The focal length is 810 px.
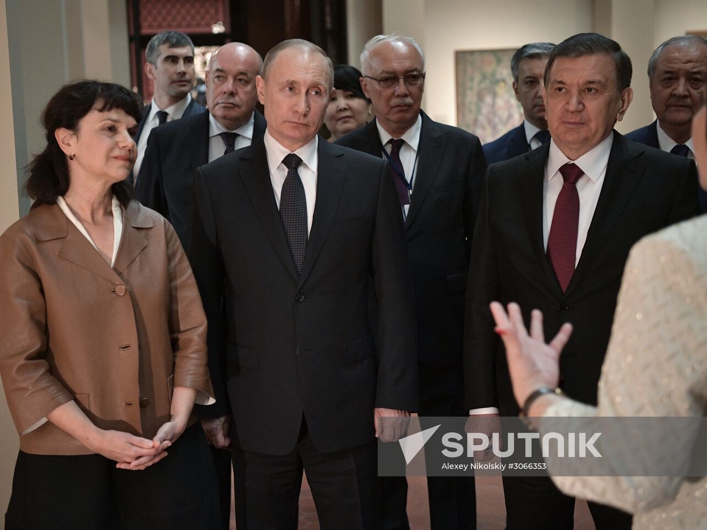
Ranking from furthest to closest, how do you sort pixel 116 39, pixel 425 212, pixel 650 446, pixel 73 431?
pixel 116 39 > pixel 425 212 > pixel 73 431 > pixel 650 446

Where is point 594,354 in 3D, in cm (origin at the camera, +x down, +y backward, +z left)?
(27, -244, -73)

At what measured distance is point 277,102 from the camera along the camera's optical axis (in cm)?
264

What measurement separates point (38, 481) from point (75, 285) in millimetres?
560

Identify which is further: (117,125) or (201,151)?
(201,151)

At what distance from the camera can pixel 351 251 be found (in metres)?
2.57

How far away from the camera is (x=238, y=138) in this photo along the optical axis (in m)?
3.72

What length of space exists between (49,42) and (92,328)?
334cm

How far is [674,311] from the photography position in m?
1.20

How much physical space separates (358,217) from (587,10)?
7323 mm

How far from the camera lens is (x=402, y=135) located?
3485 millimetres

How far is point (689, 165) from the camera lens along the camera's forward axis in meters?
2.47

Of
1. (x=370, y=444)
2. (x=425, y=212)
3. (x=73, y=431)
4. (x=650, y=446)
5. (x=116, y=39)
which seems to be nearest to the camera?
(x=650, y=446)

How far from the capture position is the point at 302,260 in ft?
8.36

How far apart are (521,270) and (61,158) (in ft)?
4.76

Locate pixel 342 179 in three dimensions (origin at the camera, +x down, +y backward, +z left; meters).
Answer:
(-0.28, -2.62, 0.03)

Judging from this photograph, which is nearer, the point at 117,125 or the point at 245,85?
the point at 117,125

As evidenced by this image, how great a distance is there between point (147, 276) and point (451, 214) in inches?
54.0

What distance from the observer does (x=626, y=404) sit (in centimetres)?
122

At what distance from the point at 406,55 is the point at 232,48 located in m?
0.90

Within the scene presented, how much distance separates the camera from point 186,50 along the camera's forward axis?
16.9 feet

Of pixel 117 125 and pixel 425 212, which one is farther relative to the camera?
pixel 425 212

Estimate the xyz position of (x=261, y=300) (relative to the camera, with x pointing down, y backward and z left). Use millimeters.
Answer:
(114, -2554, 292)
